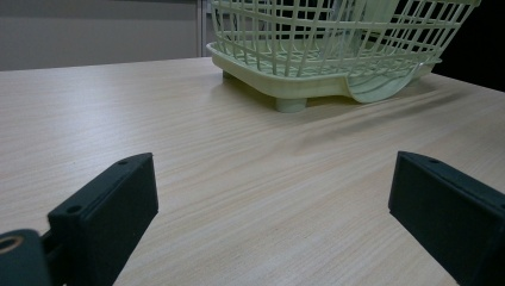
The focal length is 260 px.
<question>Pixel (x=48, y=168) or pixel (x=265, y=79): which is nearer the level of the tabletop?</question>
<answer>Pixel (x=48, y=168) is lower.</answer>
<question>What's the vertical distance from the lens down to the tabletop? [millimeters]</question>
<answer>It's 129mm up.</answer>
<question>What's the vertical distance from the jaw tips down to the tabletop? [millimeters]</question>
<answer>The tips are 67mm up.</answer>
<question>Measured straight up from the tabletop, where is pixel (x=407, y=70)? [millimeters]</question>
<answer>Its height is 36mm.</answer>
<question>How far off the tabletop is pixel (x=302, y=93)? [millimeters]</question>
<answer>It's 27mm up.</answer>
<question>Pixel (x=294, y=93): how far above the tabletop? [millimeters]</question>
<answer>Its height is 28mm.</answer>
